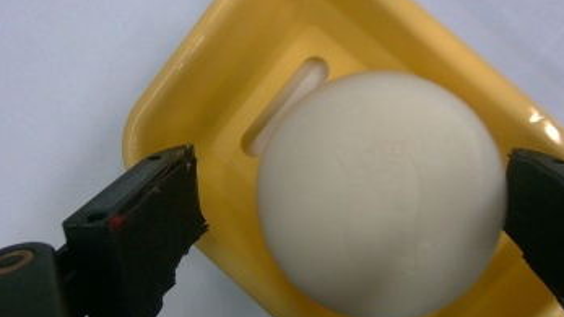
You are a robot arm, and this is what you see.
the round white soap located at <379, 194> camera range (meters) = 0.08
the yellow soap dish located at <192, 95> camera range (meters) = 0.11
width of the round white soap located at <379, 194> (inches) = 3
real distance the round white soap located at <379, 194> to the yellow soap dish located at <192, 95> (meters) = 0.07
